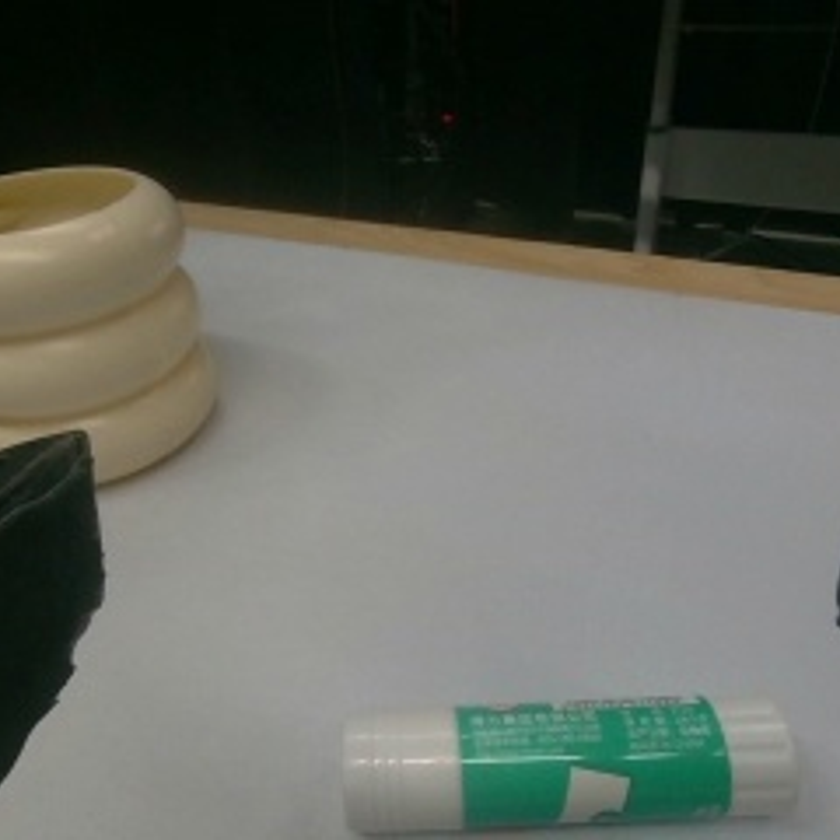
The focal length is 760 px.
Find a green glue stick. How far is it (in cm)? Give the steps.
Location: (589, 761)
Opposite edges: (343, 774), (794, 752)
Apparent size = √((794 - 343)² + (774 - 752)²) = 452 px
Actual size ≈ 9.7 cm
Depth = focal length · actual size / apparent size = 760 · 9.7 / 452 = 16.3 cm
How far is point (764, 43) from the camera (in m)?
1.494
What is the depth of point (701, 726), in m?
0.164
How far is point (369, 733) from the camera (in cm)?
17.0
